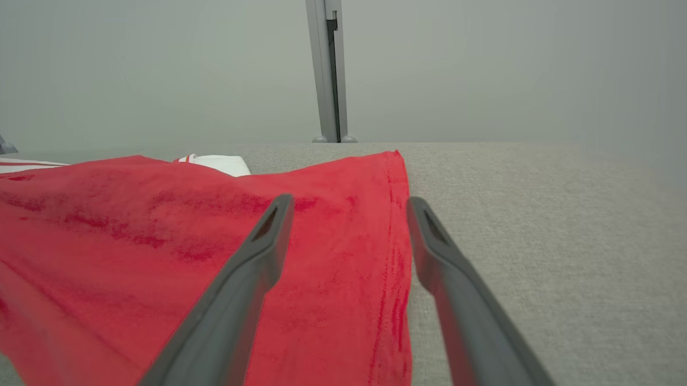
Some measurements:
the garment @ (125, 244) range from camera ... 9 in
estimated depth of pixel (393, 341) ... 6 in
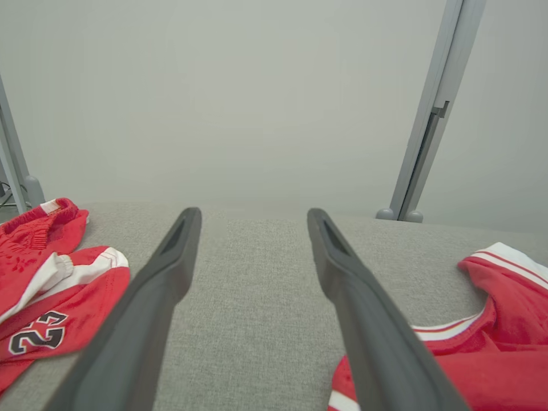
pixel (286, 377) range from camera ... 8 in
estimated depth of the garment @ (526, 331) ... 8 in
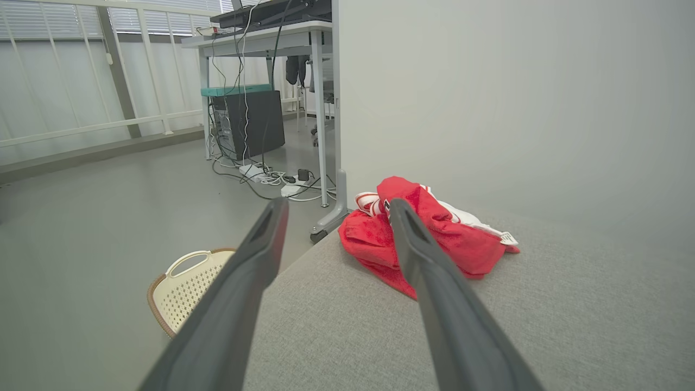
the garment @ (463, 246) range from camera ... 10 in
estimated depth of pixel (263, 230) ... 3 in
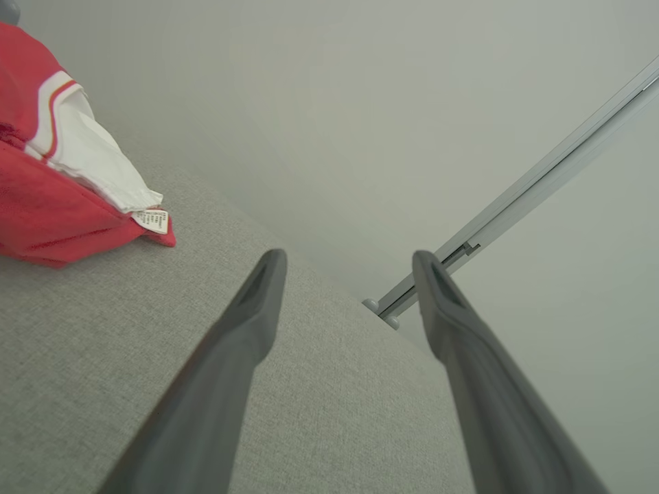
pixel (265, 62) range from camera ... 24 in
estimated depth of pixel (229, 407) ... 3 in
